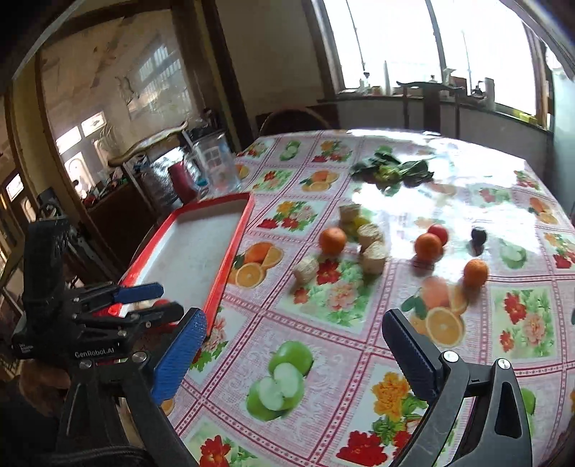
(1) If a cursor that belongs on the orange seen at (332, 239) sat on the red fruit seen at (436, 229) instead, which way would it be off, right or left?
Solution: Right
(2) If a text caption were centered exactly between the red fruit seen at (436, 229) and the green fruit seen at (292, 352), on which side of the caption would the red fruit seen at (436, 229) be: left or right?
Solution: Right
